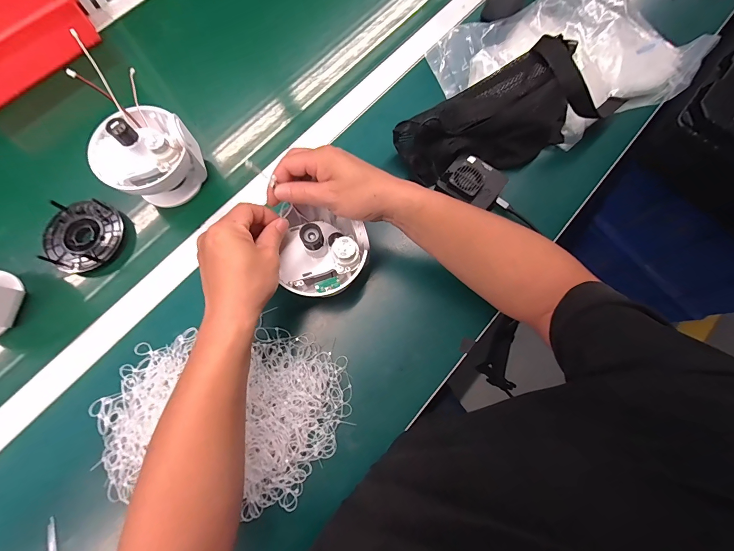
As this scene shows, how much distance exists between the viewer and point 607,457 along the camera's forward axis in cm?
21.3

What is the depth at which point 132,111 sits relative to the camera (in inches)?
16.82

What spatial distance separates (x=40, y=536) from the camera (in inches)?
14.29

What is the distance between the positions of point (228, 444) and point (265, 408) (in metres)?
0.099

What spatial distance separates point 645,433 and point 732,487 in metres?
0.044

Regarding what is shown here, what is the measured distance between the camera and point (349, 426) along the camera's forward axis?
1.309 feet

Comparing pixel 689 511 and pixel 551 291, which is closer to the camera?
pixel 689 511

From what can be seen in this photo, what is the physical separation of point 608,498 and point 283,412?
12.11 inches

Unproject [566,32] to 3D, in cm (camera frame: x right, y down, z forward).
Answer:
(30.9, -37.6, 50.9)

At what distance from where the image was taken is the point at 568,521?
0.191 m

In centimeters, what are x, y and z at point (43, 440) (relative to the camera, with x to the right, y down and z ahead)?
(-37.6, 19.2, 38.3)

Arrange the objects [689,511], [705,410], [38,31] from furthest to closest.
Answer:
[38,31]
[705,410]
[689,511]

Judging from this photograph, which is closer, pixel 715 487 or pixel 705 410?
pixel 715 487

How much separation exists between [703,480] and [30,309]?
0.689m

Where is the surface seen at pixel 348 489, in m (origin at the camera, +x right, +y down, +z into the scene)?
(-0.021, 0.249, 0.383)

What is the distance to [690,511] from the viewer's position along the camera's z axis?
17.0cm

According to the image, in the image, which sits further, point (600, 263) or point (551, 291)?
point (600, 263)

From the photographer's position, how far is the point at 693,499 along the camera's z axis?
0.570ft

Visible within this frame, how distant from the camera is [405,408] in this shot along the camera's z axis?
16.07 inches

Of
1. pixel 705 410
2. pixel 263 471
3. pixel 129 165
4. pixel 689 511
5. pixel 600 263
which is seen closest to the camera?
pixel 689 511

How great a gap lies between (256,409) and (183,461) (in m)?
0.123

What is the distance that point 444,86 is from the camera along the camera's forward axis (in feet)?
1.699

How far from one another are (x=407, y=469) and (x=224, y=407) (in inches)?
7.26
